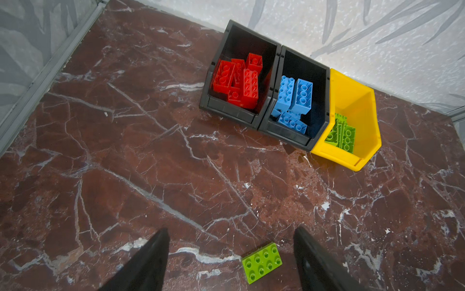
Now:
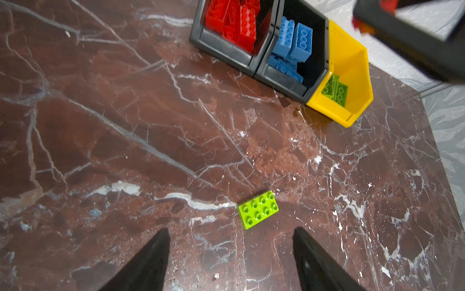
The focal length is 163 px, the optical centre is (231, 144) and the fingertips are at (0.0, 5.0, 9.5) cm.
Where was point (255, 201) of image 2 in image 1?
[258, 255]
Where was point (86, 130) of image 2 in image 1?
[116, 194]
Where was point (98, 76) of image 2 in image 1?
[127, 146]
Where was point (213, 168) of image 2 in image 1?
[219, 222]
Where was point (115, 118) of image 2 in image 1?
[138, 182]
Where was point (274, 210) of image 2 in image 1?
[277, 264]
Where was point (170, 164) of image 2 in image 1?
[181, 220]
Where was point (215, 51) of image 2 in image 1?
[221, 113]
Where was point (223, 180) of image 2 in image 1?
[228, 232]
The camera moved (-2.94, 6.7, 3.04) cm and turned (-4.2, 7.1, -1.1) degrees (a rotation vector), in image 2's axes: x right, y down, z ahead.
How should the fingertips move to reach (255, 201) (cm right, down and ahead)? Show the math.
Match in image 1: (258, 255)
Lens distortion: small, but non-square pixels can throw off triangulation
Estimated depth ≈ 24.8 cm
Right of the camera ≈ 3.6 cm
Down from the camera ≈ 8.0 cm
From the fingertips = (right, down, depth) - fingertips = (3.6, 8.0, 24.8) - (0.0, 5.0, 9.5) = (3.6, 3.0, 15.3) cm
Between the fingers? no
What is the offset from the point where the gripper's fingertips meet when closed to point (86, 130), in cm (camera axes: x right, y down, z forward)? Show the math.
Match in image 1: (116, 194)
Lens distortion: small, but non-square pixels can throw off triangulation
Estimated depth ≈ 20.1 cm
Right of the camera = (x - centre x) * depth / focal length = (86 - 231) * 20.1 / 163 = -17.9 cm
Down from the camera = (y - centre y) * depth / focal length = (130 - 144) * 20.1 / 163 = -1.7 cm
From the fingertips = (right, down, depth) - fingertips = (-17.9, -1.7, 20.1) - (0.0, 5.0, 9.5) = (-17.9, -6.7, 10.6) cm
Between the fingers? no
